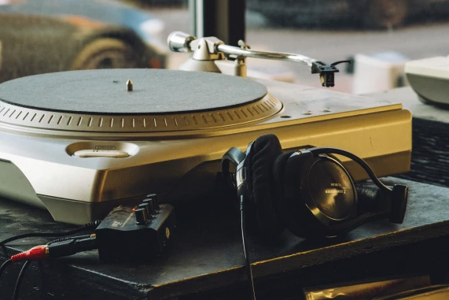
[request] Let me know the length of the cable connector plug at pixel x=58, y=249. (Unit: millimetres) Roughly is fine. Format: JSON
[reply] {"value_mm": 79}
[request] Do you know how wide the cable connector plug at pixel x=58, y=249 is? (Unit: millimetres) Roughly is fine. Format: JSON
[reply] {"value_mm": 15}
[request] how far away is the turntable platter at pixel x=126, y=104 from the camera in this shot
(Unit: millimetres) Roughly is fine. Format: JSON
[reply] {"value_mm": 1278}
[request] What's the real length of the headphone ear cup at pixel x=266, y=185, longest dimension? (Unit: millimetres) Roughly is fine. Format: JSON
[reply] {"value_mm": 93}
